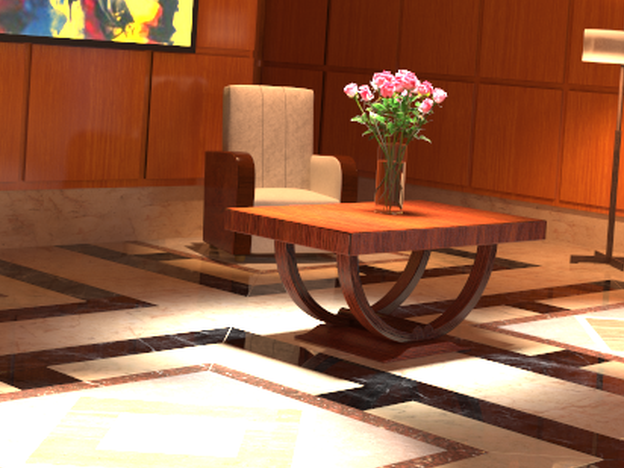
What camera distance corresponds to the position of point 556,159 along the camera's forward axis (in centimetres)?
911

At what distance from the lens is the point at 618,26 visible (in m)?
8.68

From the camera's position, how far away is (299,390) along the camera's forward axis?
475cm

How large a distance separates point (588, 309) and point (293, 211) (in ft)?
6.37

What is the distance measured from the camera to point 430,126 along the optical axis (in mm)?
9951

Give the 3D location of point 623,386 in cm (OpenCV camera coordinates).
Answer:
(117, 58, 505)

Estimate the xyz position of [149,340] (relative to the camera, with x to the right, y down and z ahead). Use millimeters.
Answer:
(-638, 413, 5416)

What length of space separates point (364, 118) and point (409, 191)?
15.5 ft

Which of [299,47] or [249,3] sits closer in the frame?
[249,3]

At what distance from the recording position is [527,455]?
13.5 feet

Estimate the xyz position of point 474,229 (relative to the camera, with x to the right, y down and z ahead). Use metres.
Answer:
(0.65, -0.02, 5.34)

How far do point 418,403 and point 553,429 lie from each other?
0.49m

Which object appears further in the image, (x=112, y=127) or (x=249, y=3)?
(x=249, y=3)

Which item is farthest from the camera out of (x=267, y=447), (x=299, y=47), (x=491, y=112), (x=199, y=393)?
(x=299, y=47)

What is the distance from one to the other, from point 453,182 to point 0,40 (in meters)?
3.83

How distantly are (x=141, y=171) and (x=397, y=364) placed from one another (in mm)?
3203

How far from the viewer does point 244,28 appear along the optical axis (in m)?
8.34

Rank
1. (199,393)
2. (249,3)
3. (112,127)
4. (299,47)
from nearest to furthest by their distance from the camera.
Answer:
(199,393) < (112,127) < (249,3) < (299,47)

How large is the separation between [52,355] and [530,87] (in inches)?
200

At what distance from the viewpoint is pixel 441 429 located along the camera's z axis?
4.35 meters

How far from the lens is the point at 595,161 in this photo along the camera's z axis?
8.87m

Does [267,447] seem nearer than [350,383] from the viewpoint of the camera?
Yes

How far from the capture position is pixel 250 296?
649 centimetres
